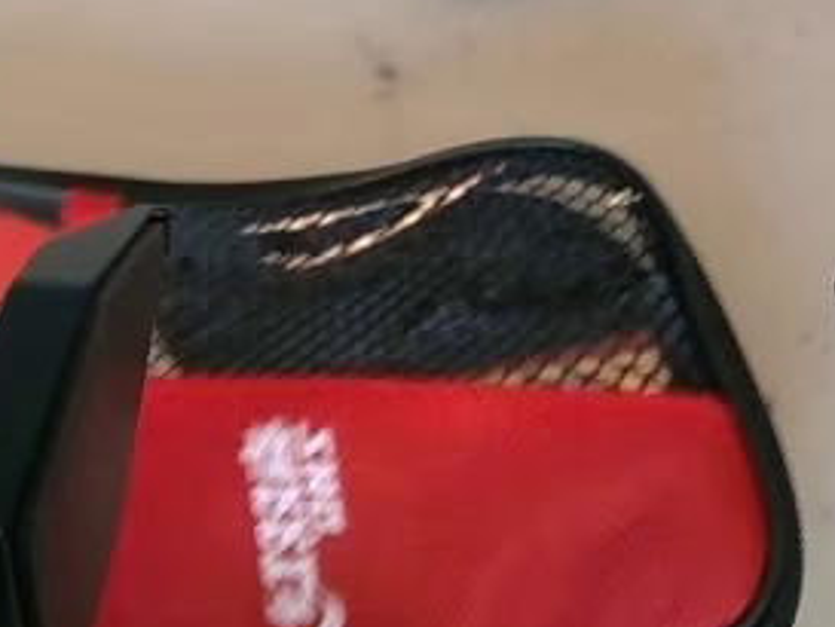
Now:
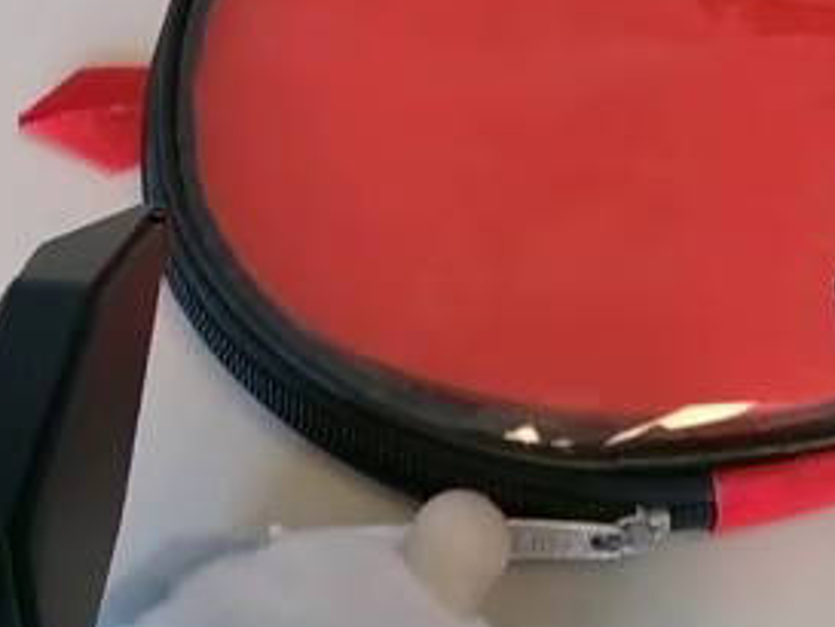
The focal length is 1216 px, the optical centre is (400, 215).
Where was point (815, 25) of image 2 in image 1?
out of view
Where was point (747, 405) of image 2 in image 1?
out of view
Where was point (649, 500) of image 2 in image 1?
out of view
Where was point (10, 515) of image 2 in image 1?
on the gripper
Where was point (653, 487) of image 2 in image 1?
out of view
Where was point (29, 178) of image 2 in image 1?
out of view
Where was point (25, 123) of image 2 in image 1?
out of view
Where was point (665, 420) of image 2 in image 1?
out of view
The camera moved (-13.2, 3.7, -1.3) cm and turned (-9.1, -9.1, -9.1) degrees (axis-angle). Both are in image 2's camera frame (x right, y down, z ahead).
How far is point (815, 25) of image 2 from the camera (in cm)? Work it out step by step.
Same point in image 1: out of view, so can't triangulate
Depth by eye ≈ 24.6 cm
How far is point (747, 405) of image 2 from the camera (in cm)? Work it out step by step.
Same point in image 1: out of view, so can't triangulate
Depth by eye ≈ 20.5 cm
